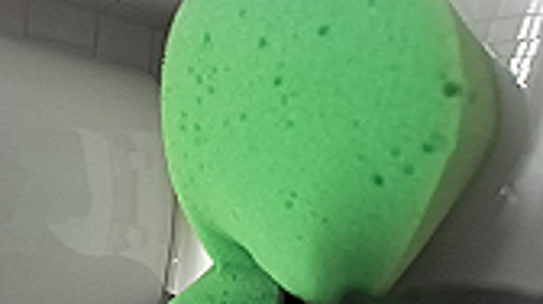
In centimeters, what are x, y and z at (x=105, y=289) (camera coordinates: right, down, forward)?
(-18.0, 15.3, 31.9)

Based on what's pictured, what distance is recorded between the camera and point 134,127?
31.9cm

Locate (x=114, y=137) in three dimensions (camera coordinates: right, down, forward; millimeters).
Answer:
(-163, -19, 307)

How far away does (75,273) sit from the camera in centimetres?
29.8

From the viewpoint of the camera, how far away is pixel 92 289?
0.311m

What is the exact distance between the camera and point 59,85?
0.283m

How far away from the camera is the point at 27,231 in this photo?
0.887 ft

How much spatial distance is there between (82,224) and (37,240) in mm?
40

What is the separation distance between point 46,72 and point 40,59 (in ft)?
0.047

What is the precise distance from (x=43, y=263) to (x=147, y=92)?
209 mm

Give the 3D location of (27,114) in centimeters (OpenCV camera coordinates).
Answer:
(-22.3, -3.7, 26.4)

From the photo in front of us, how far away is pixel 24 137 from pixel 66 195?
0.066m

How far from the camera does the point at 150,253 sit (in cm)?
34.1

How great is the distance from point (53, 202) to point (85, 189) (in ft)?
0.097

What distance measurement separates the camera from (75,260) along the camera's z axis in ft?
0.974

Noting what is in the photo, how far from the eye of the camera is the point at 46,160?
27.3cm

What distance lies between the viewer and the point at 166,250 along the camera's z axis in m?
0.352

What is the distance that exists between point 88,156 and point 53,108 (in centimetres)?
5.7
